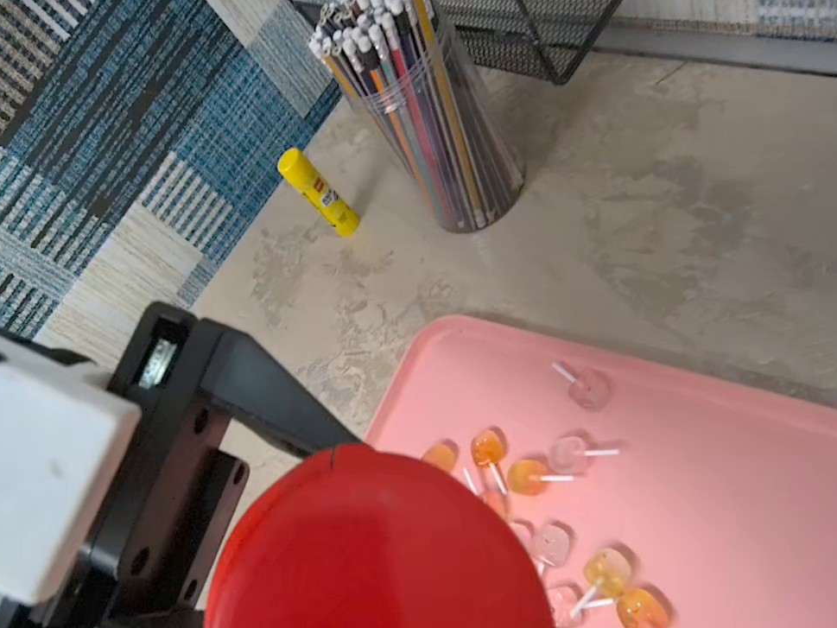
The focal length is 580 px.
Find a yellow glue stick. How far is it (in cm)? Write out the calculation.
Location: (320, 193)
Edges: (282, 155), (356, 230)
Apparent size = √((356 − 282)² + (230 − 155)²) = 105 px
Physical size ≈ 10.1 cm
Distance = focal length × physical size ÷ apparent size = 580 × 10.1 ÷ 105 = 55.8 cm
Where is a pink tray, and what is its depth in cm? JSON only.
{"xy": [776, 475], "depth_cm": 29.6}
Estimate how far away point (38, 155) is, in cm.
61.7
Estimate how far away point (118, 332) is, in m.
0.748
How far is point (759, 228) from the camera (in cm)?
35.4
